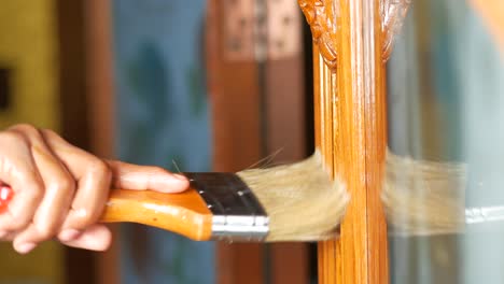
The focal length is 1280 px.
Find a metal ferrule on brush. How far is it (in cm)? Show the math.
Position in the image: (232, 207)
Endpoints: (199, 172), (261, 240)
Apparent span = sqrt((261 - 199)^2 + (240 - 172)^2) = 92 px
Physical span: about 5.6 cm
Distance from the camera = focal length * physical span / apparent span = 1280 * 5.6 / 92 = 77.9 cm
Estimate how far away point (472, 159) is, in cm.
76.3
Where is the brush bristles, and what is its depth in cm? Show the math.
Position in the image: (298, 199)
Endpoints: (239, 172), (340, 219)
Apparent span = sqrt((340 - 239)^2 + (219 - 172)^2) = 111 px
Physical span: about 7.1 cm
Distance from the camera = focal length * physical span / apparent span = 1280 * 7.1 / 111 = 81.9 cm
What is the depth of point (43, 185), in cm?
74.9
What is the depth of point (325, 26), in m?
0.804
